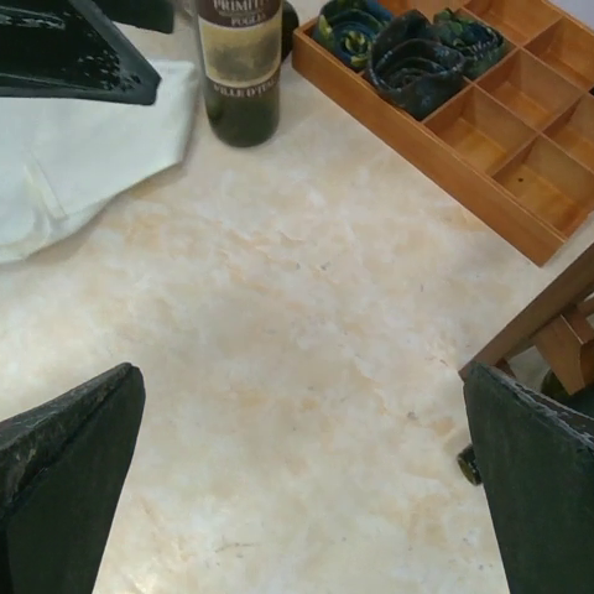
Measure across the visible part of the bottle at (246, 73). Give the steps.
Physical size ≈ 6.4 cm
Opposite edges: (204, 73), (279, 73)
Size in the image = 279 - 204 = 75 px
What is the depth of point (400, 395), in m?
0.451
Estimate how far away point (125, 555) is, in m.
0.386
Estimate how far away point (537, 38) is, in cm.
58.5
